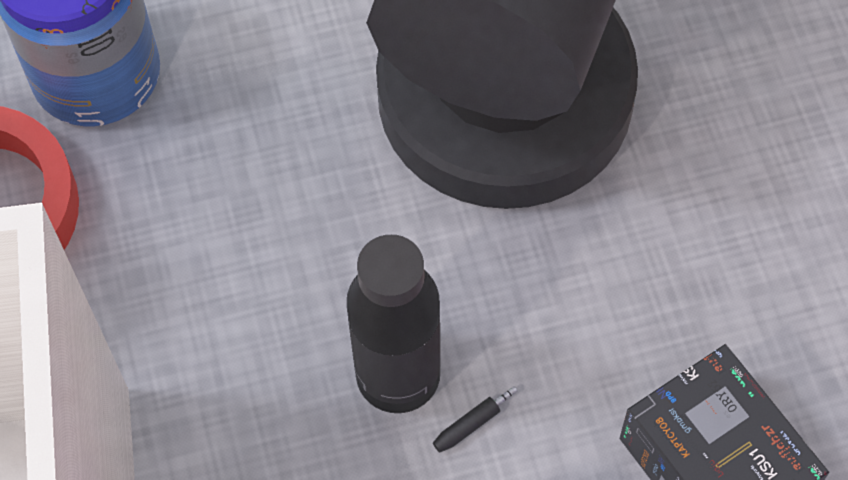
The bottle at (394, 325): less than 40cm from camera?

No

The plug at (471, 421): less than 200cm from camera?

Yes

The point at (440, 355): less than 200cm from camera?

Yes

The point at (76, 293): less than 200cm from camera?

Yes

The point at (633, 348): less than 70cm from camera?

No

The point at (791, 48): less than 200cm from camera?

Yes

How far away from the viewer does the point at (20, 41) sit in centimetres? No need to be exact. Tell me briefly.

The point at (20, 41) sits about 92cm away.

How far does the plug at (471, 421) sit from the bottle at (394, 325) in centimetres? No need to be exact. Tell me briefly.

I get 11cm.

